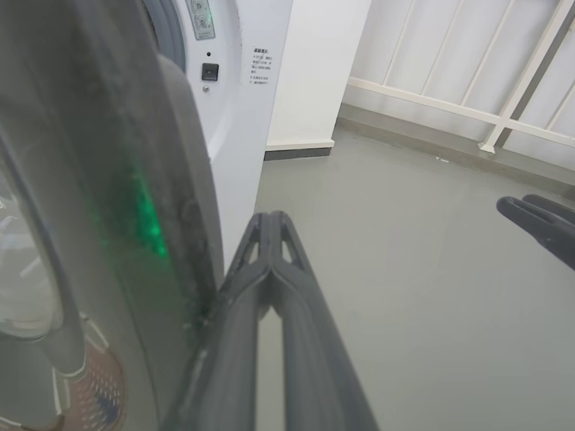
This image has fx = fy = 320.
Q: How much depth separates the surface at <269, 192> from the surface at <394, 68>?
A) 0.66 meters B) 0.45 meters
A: A)
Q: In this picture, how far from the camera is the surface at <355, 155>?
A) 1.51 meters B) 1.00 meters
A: A)
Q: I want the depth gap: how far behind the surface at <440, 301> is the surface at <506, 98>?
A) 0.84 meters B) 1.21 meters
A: A)
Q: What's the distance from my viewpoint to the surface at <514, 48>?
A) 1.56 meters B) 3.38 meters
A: A)
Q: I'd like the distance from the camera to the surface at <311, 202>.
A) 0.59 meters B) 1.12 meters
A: B)
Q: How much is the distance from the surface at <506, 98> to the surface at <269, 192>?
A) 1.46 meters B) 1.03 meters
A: A)
